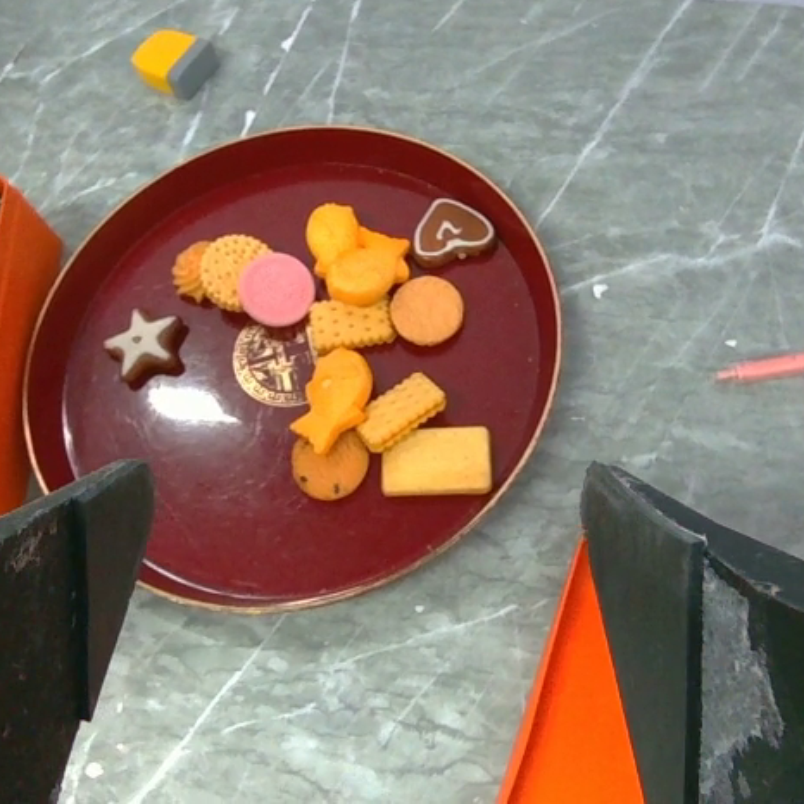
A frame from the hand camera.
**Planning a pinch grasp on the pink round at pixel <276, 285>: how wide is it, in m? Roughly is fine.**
0.04 m.

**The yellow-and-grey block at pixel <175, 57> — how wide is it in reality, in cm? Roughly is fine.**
5 cm.

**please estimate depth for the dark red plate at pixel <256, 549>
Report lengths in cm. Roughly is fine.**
39 cm.

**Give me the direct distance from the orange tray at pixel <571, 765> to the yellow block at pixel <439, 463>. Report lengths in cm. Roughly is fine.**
15 cm.

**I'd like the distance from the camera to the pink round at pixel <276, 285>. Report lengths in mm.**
436 mm.

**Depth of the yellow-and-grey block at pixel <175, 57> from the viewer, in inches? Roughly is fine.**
21 in.

